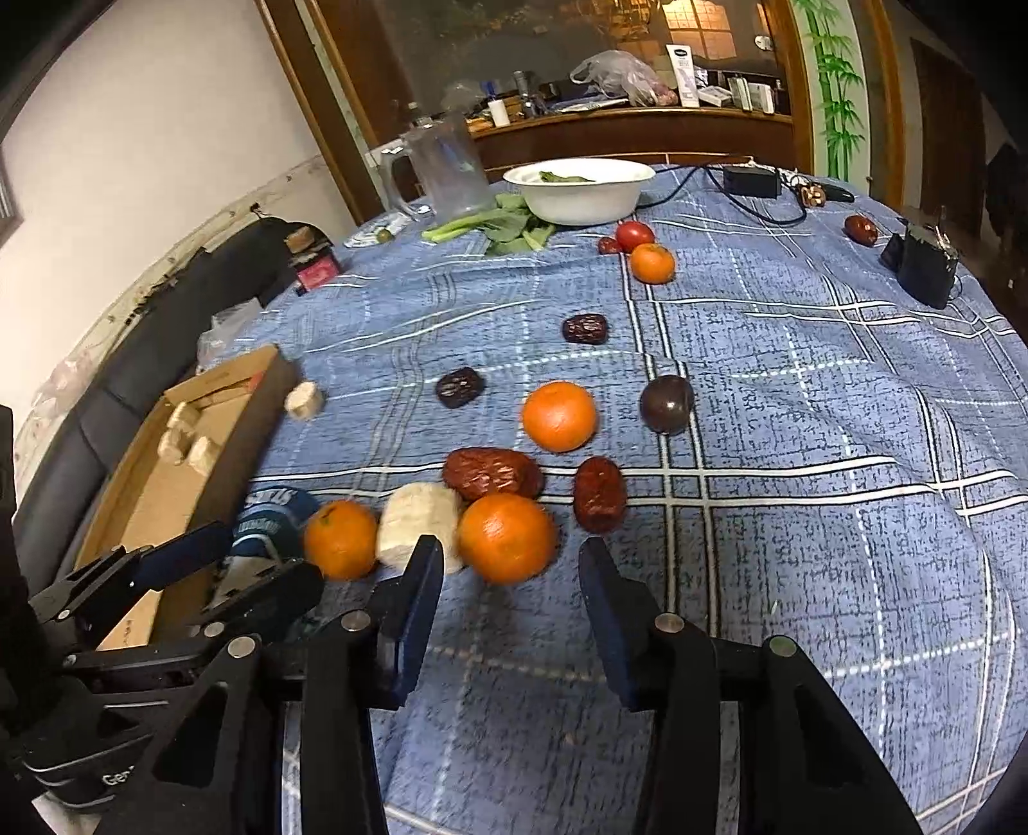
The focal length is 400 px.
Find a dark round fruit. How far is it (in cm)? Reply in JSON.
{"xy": [665, 404], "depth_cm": 16.2}
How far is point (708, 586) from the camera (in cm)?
12.3
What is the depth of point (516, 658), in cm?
12.6
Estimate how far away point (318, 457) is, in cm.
22.9
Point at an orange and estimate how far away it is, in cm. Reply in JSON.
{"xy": [505, 534], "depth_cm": 13.1}
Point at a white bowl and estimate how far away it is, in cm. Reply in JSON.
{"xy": [608, 198], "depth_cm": 30.2}
